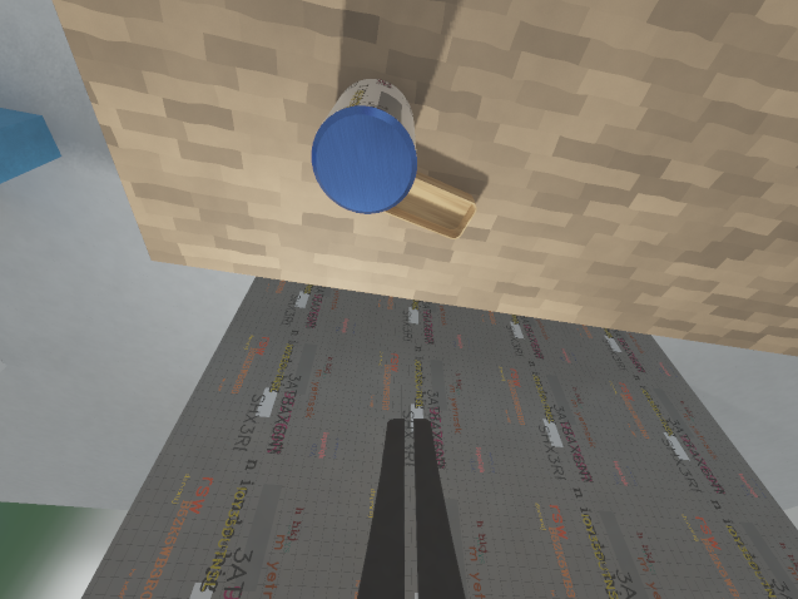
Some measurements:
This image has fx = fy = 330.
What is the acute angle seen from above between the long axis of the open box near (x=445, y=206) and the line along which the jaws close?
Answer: 25°
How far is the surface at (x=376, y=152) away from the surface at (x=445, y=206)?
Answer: 0.156 metres
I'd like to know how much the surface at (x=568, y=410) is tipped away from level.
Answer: 90°
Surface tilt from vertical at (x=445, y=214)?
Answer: 90°
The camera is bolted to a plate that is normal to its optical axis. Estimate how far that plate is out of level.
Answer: 42°
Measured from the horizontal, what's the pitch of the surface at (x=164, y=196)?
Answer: 0°
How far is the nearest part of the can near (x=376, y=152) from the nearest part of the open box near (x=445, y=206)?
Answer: 0.006 metres
